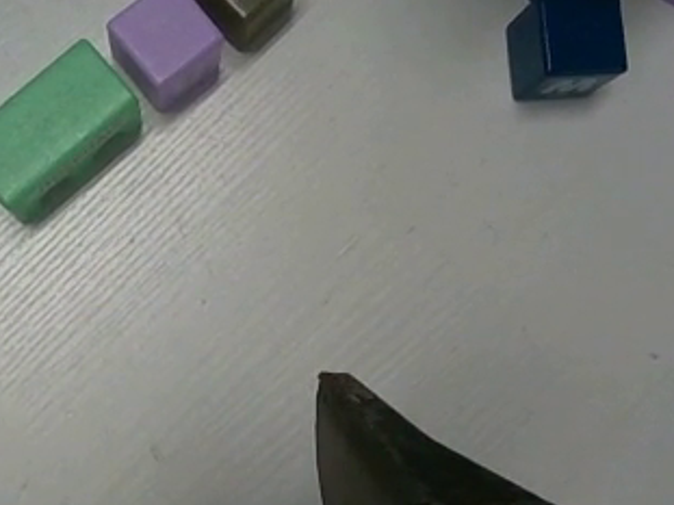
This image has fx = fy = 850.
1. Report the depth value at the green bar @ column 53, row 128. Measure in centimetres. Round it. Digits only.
28
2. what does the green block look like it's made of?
it looks like painted wood.
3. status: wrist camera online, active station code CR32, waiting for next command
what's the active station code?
the active station code is CR32.
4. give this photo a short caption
colored blocks on a pale tabletop
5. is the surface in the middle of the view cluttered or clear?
clear
